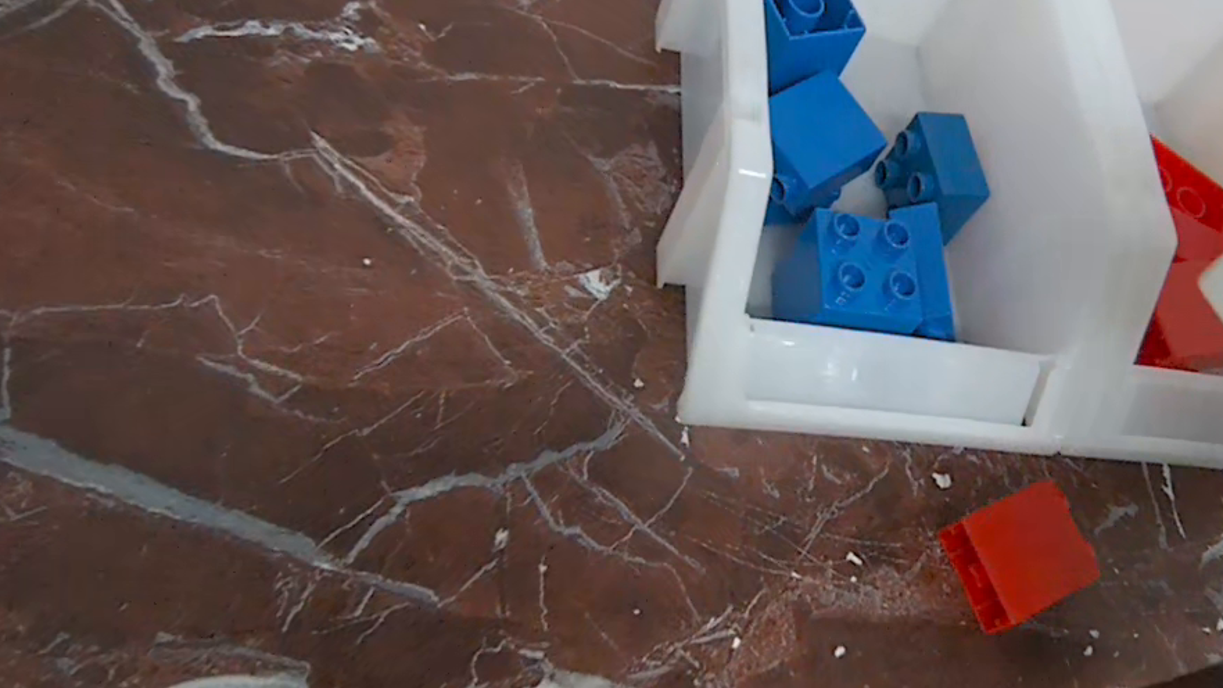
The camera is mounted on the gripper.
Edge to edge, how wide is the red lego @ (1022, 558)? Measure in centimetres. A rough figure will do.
Looks like 4 cm.
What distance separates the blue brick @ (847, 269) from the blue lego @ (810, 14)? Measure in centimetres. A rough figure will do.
roughly 9 cm
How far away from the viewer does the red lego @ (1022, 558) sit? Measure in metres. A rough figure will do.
Depth: 0.28 m.
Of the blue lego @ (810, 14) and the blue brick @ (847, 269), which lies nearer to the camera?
The blue brick, by the look of it.
